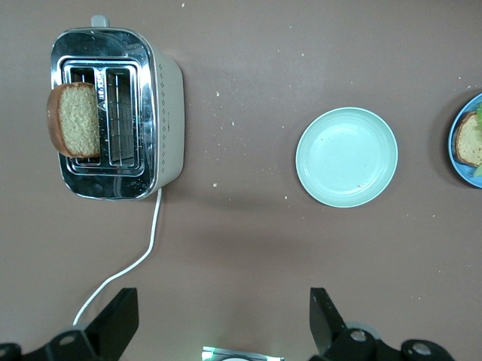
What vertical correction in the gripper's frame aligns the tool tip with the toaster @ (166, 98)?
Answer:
17.1 centimetres up.
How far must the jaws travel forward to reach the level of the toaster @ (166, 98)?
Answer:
Approximately 31.3 centimetres.
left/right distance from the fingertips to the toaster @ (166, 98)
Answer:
11.3 centimetres left.
